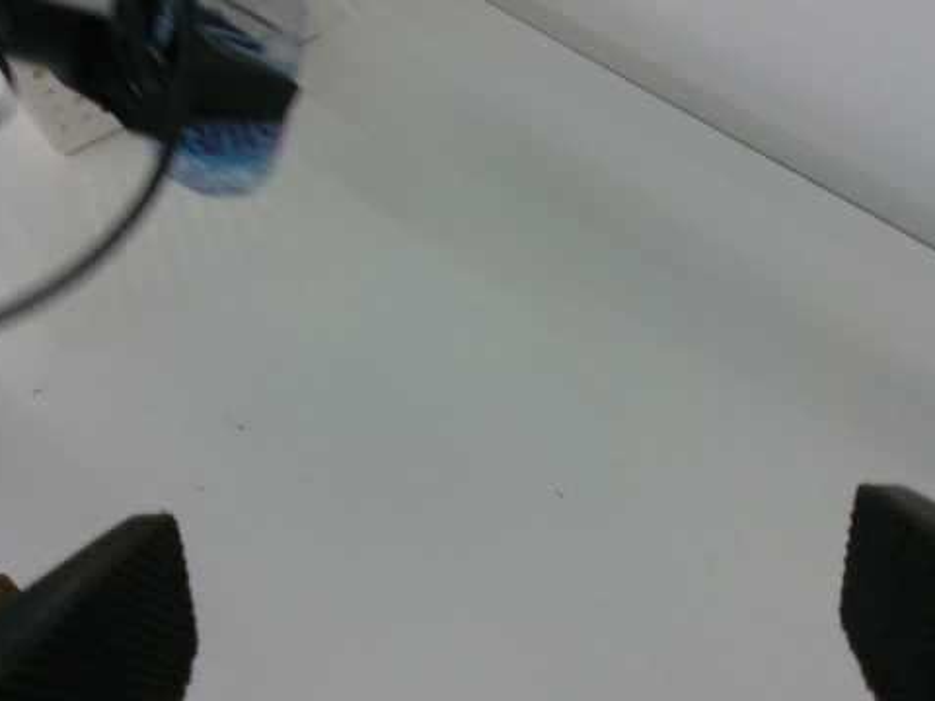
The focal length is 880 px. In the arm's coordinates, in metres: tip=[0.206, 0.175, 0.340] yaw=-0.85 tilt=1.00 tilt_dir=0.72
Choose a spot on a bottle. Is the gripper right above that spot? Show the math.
Bottle: at (226, 152)
Where the gripper would land: below the image
Error right in the image ≈ -0.128 m
Error up in the image ≈ 0.276 m
Image right, in the arm's axes = (cos(yaw), sin(yaw)) = (cos(-0.85), sin(-0.85)) = (0.660, -0.751)
Image up, in the arm's axes = (-sin(yaw), cos(yaw)) = (0.751, 0.660)
Move = error right × image right + error up × image up = -0.128 × (0.660, -0.751) + 0.276 × (0.751, 0.660) = (0.123, 0.278) m
New position = tip + move = (0.206, 0.175) + (0.123, 0.278) = (0.329, 0.453) m
Distance to move = √(0.123² + 0.278²) = 0.304 m
Lined up (within 0.02 m)? 0.304 ≥ 0.02, so no
